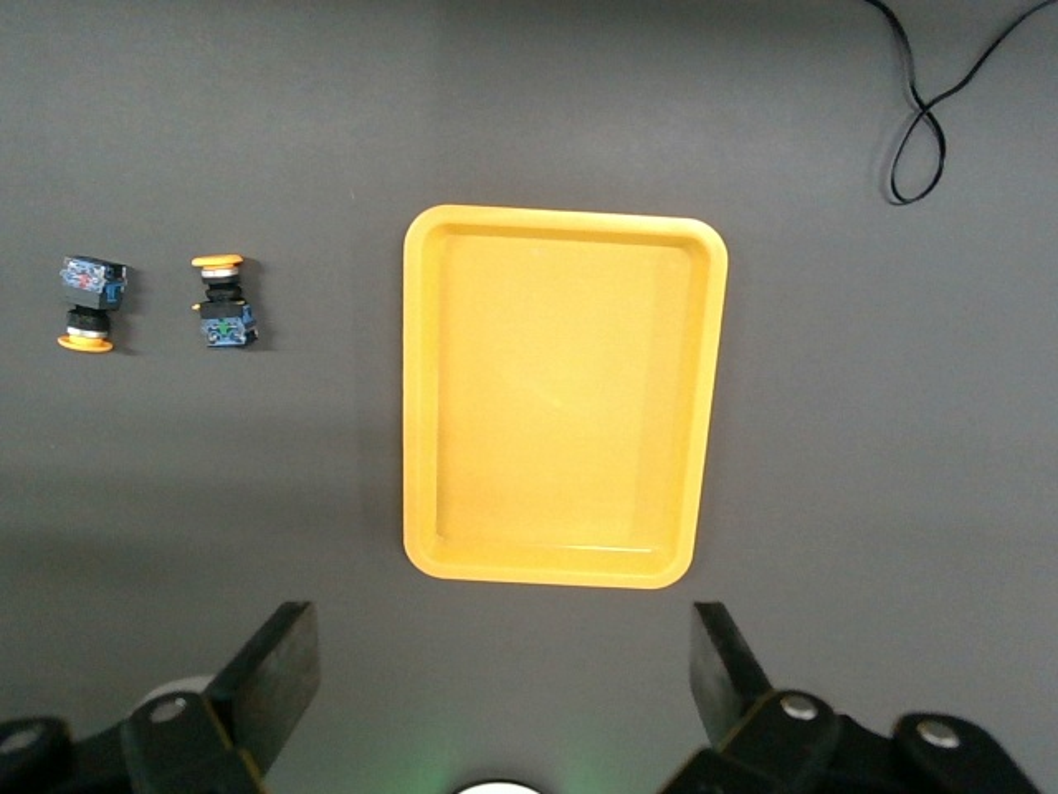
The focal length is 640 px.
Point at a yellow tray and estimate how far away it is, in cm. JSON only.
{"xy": [562, 232], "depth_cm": 53.4}
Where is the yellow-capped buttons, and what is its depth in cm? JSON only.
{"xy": [88, 298], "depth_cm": 54.0}
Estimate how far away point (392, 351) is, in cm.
57.4
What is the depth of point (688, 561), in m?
0.588
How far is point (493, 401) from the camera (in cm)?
57.9
